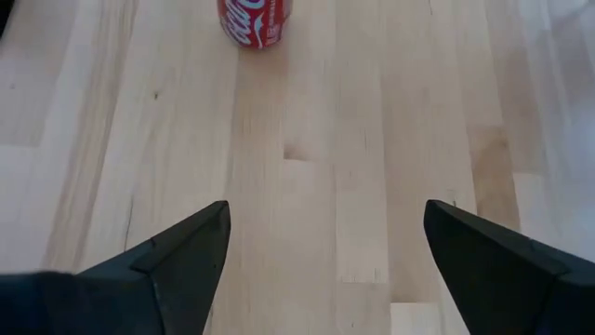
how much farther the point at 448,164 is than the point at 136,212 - 6 centimetres
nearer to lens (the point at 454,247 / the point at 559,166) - the point at 454,247
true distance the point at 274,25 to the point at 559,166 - 33 centimetres
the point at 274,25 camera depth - 25 centimetres
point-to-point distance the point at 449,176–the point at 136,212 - 28 centimetres
